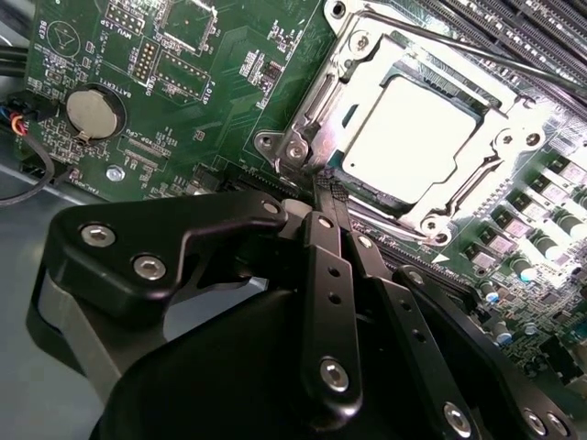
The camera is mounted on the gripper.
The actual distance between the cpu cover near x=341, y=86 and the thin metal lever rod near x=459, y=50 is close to 4.5 cm.
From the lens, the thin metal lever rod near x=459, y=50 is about 13.1 cm away.
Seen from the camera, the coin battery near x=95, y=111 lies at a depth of 14.2 cm.
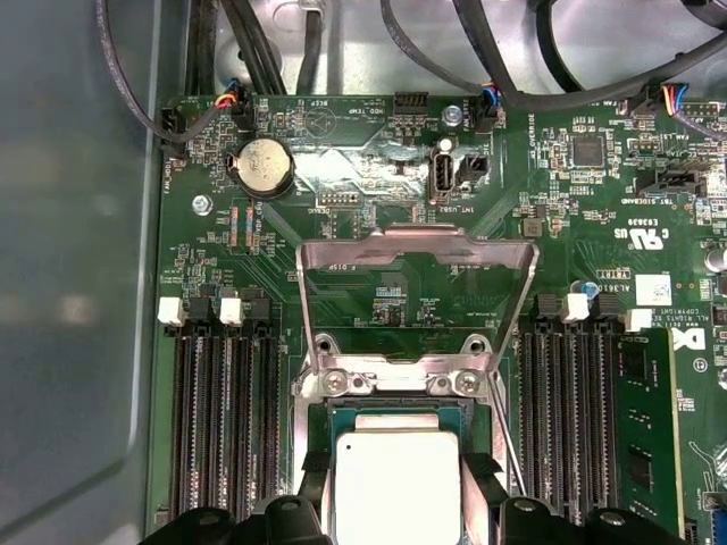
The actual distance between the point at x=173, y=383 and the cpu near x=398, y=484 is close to 8.6 cm.
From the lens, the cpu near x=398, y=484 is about 14.8 cm away.
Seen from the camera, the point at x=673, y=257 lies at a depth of 16.7 cm.
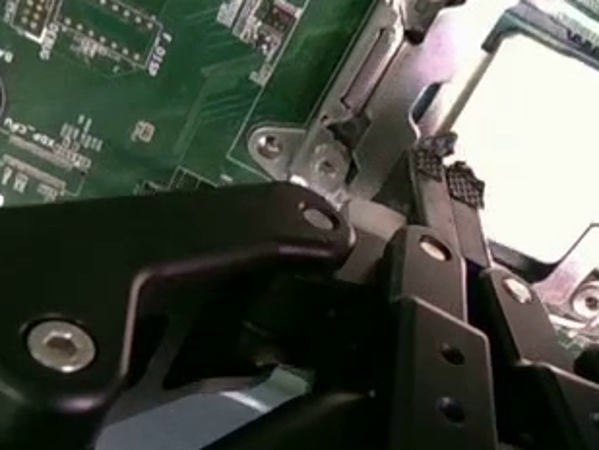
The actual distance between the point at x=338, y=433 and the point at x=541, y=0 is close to 9.7 cm.
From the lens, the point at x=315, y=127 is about 16.2 cm away.
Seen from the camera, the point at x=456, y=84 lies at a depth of 15.0 cm.
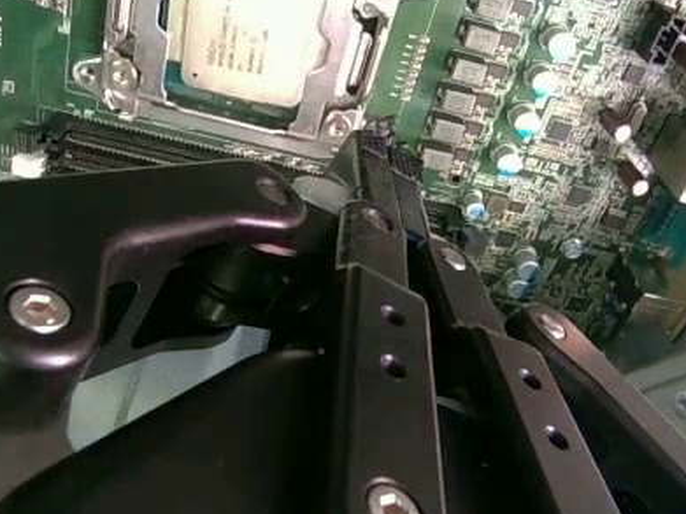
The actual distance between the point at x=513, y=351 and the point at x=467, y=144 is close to 13.7 cm.
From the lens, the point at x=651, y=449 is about 10.2 cm away.
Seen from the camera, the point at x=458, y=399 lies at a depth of 10.2 cm.
